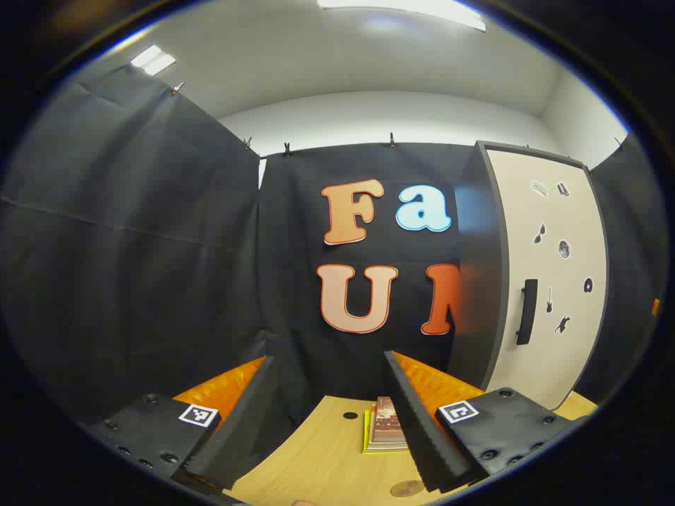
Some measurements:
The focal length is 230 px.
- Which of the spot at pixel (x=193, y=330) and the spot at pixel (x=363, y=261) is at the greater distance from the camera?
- That would be the spot at pixel (x=363, y=261).
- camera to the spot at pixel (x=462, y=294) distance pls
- Roughly 0.611 m from the viewpoint.
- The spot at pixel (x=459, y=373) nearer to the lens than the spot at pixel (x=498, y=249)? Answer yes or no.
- No
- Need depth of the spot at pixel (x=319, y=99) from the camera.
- About 1.535 m.
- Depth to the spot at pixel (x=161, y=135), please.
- I'd estimate 0.430 m.
